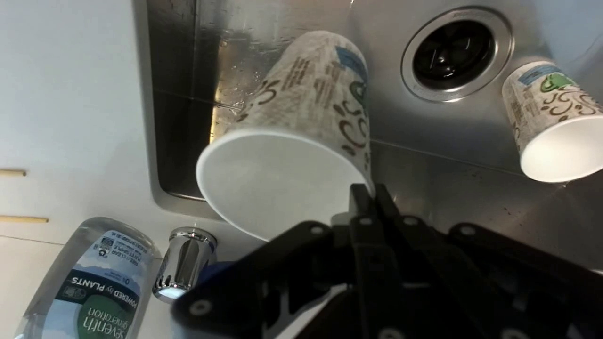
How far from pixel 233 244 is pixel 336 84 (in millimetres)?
238

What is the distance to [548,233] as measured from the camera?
19.25 inches

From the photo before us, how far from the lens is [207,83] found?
416mm

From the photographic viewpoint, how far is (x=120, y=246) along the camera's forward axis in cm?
32.4

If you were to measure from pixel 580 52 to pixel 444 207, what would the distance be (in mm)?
249

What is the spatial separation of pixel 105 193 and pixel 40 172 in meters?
0.050

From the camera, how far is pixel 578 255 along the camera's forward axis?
1.533 ft

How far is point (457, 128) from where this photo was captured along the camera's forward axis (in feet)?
1.512

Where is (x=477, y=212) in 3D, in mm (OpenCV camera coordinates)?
(254, 62, 507)

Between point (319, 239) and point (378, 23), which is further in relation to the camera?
point (378, 23)

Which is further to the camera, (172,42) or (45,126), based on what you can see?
(172,42)

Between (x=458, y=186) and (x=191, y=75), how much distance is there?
39.9 centimetres

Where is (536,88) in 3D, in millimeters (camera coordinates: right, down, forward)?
(237, -84, 354)

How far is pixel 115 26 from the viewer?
0.628ft

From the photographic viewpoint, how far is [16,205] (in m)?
0.321

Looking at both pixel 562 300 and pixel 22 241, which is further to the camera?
pixel 22 241

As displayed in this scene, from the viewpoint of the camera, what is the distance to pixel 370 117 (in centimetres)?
45.3
